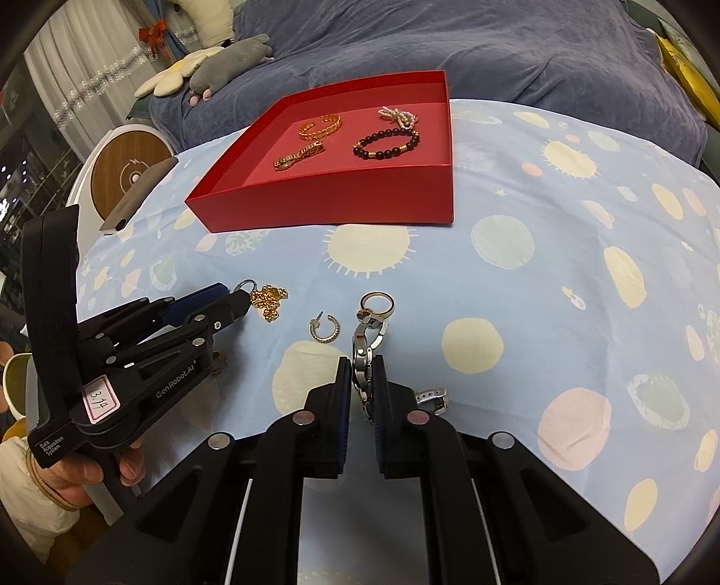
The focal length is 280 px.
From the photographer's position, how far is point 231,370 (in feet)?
0.545

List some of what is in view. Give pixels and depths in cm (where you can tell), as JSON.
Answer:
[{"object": "round wooden disc", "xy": [128, 173]}, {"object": "red-stone ring", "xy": [378, 304]}, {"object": "blue spotted cloth", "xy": [540, 270], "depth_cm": 15.0}, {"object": "silver watch", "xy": [367, 347]}]

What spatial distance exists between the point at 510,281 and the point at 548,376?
6.3cm

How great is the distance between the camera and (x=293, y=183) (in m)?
0.180

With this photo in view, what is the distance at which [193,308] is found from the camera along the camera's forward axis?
172mm

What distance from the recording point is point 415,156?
0.235 metres

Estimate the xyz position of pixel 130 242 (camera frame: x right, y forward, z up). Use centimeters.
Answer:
(-37.3, 32.9, 8.1)

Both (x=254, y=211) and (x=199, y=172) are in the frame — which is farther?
(x=199, y=172)

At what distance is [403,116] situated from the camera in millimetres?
262

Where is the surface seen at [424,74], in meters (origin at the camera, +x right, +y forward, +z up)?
(0.080, 0.263, 0.273)

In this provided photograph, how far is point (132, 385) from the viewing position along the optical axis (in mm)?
84

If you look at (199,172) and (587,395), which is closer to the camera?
(587,395)

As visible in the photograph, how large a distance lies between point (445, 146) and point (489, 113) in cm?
11.6

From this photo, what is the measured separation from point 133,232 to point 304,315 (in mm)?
397

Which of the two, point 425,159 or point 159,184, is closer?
point 425,159

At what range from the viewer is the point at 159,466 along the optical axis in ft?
0.444

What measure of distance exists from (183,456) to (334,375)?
12.8 centimetres

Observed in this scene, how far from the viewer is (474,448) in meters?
0.067
